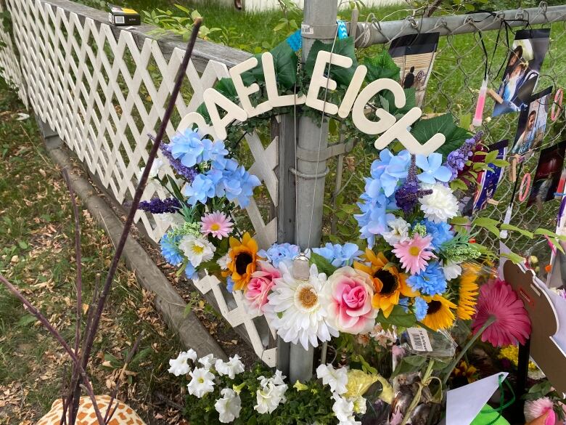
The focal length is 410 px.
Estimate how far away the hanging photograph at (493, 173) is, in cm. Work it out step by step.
Endpoints: (500, 140), (482, 209)
Physical span ≈ 21.0 cm
Span in the image = sqrt((500 - 482)^2 + (209 - 140)^2) = 71 px
Distance from the camera = focal length * physical span / span in the image = 410 * 21.0 / 71 = 121.3 cm
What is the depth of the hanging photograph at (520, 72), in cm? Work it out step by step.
Endpoints: (535, 28), (509, 112)
Physical span ≈ 24.6 cm
Span in the image = sqrt((535 - 509)^2 + (112 - 28)^2) = 88 px
Distance from the camera = focal length * physical span / span in the image = 410 * 24.6 / 88 = 114.6 cm
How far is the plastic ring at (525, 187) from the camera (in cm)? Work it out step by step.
Endpoints: (529, 173), (520, 202)
Physical span ≈ 11.4 cm
Span in the image = sqrt((529 - 520)^2 + (202 - 173)^2) = 30 px
Distance from the camera = focal length * physical span / span in the image = 410 * 11.4 / 30 = 155.8 cm
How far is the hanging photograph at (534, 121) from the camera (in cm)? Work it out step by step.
Endpoints: (539, 92), (525, 155)
Physical span ≈ 20.1 cm
Span in the image = sqrt((539 - 525)^2 + (155 - 92)^2) = 65 px
Distance from the camera = focal length * physical span / span in the image = 410 * 20.1 / 65 = 126.8 cm
